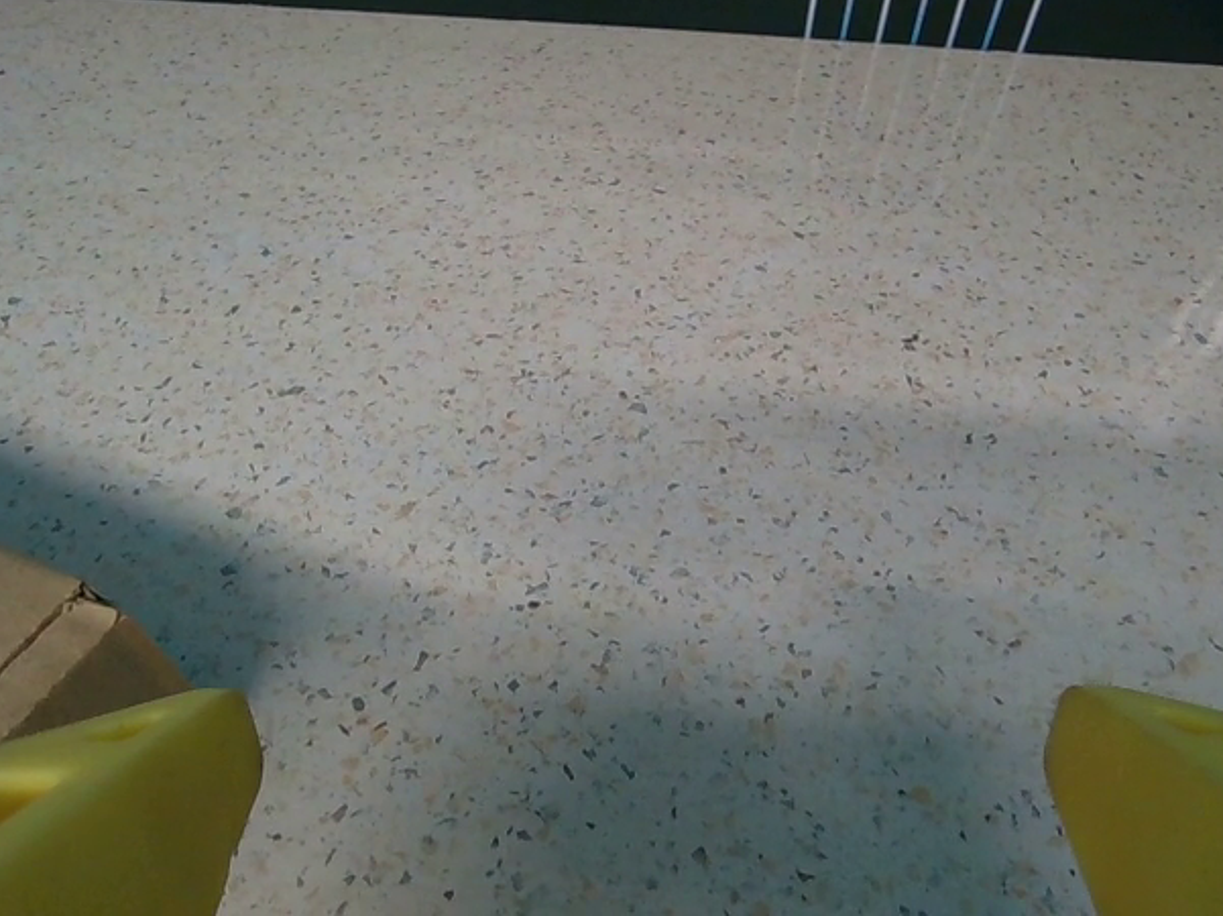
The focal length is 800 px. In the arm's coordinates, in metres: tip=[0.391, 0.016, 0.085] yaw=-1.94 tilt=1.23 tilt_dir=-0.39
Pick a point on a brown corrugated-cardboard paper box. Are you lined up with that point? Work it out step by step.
Brown corrugated-cardboard paper box: at (68, 660)
Going straight down, the gripper lands at: (631, 903)
Offset right in the image: about -0.090 m
Offset up in the image: about 0.021 m
Image right, in the arm's axes = (cos(yaw), sin(yaw)) = (cos(-1.94), sin(-1.94)) = (-0.361, -0.933)
Image up, in the arm's axes = (-sin(yaw), cos(yaw)) = (0.933, -0.361)
Move = offset right * image right + offset up * image up = -0.090 * (-0.361, -0.933) + 0.021 * (0.933, -0.361) = (0.052, 0.076) m
Goal = tip + move = (0.391, 0.016) + (0.052, 0.076) = (0.443, 0.092) m
Length of the move = sqrt(0.052^2 + 0.076^2) = 0.092 m
Lined up (within 0.02 m)? 0.092 >= 0.02, so no
